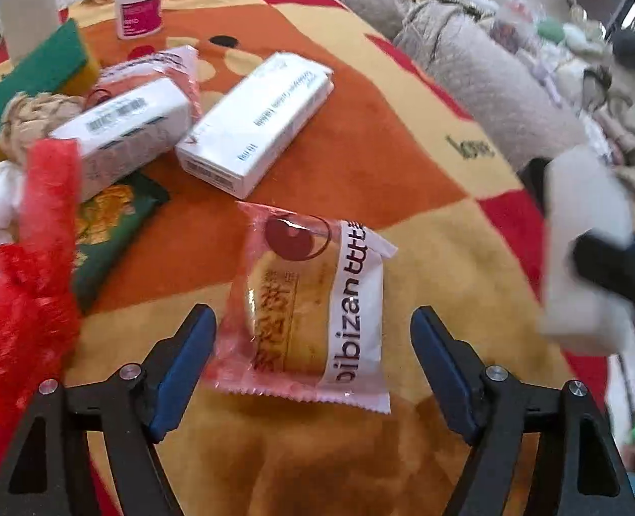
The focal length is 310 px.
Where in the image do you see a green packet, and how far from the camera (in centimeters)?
[115, 226], 12.2 centimeters

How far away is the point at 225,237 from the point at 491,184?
0.656 feet

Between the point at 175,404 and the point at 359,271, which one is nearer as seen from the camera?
the point at 175,404

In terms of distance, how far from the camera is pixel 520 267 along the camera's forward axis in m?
0.17

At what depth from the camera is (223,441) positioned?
0.341 ft

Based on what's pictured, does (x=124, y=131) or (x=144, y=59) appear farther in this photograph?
(x=144, y=59)

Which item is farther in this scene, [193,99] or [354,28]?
[354,28]

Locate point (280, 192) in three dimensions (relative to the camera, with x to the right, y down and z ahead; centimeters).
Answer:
(-2.0, -3.5, 16.3)

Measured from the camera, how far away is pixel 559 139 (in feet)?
1.91

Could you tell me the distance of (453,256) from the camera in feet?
0.54

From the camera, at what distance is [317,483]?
0.338 feet

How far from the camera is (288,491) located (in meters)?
0.10

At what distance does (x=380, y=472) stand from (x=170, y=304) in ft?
0.38

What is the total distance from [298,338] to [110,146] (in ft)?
0.38

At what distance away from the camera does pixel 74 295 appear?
10.4cm

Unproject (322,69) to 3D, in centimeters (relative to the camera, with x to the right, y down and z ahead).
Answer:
(0.4, -13.1, 18.9)

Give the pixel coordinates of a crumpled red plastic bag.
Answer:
(14, 297)

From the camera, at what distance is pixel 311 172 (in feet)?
0.57

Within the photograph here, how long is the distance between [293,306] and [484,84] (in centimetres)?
94.0
